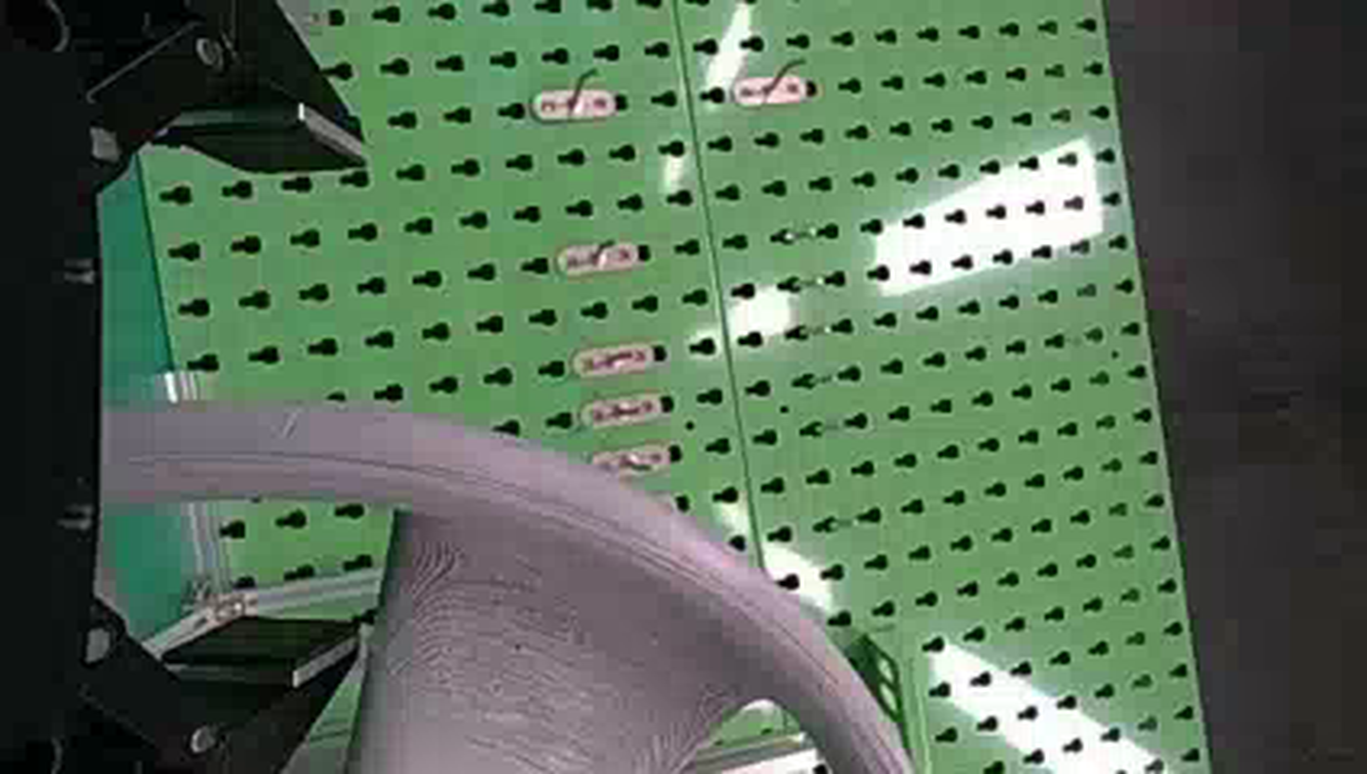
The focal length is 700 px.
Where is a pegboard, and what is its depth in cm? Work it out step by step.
Pixel: (875, 304)
Edge pixels: (201, 387), (1152, 387)
Span in pixels = 1152 - 201 = 951 px
True span ≈ 98.1 cm
Depth = focal length × true span / span in pixels = 700 × 98.1 / 951 = 72.2 cm
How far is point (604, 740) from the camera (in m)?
0.151
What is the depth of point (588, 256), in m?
0.673
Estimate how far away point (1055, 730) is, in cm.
76.5
